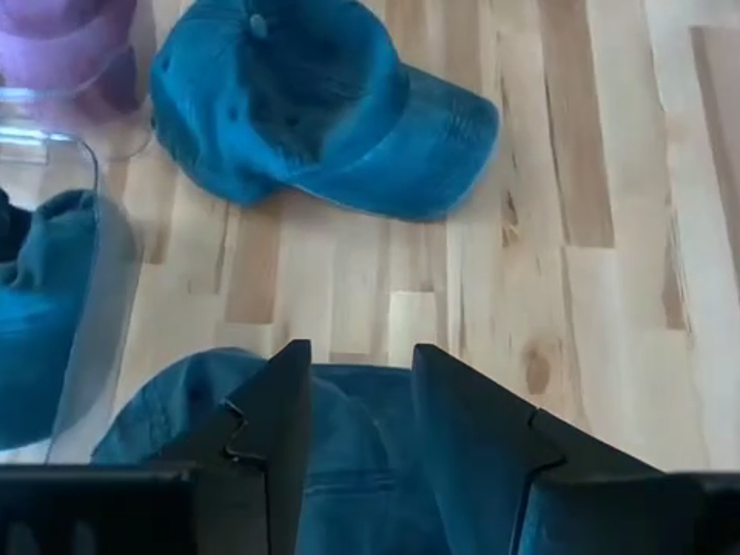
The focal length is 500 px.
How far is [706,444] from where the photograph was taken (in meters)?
0.373

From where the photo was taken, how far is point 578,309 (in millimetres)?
397

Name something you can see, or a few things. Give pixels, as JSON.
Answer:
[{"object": "clear bin", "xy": [84, 232]}]

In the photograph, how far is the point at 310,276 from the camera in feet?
1.290

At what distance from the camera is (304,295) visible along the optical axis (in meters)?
0.388

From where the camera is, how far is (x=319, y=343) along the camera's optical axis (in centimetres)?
37.8

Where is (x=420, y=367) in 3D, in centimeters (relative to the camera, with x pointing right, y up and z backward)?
(1.0, -1.8, -10.0)

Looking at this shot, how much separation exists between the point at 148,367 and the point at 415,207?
9.42 inches

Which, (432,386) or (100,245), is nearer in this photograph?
(432,386)

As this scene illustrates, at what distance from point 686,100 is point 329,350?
38.1cm

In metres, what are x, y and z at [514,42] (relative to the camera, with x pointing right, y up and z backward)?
(0.131, 0.215, -0.470)

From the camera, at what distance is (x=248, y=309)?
38.3 cm

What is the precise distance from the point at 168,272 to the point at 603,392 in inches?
13.53

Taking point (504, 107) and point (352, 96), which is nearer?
point (352, 96)

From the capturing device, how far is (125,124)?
425 mm

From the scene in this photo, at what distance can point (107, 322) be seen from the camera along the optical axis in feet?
1.131

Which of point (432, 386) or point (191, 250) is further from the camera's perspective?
point (191, 250)

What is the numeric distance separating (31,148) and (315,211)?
259 millimetres
